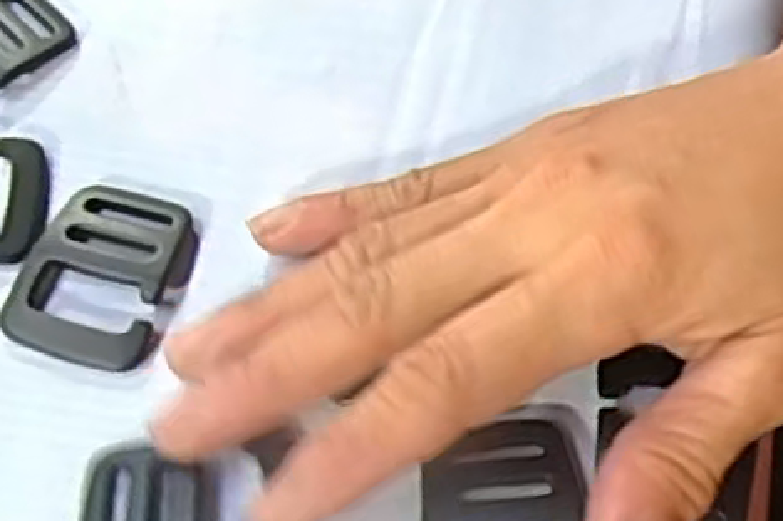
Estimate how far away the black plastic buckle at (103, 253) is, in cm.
25.2
